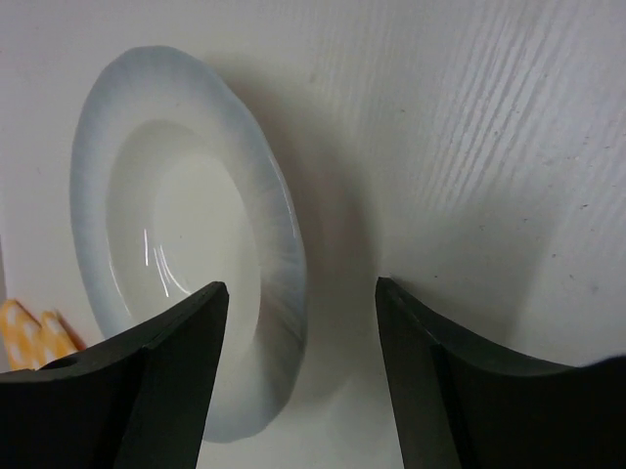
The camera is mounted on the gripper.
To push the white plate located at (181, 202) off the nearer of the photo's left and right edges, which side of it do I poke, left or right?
Right
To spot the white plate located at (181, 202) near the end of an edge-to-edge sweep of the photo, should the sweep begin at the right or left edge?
Right
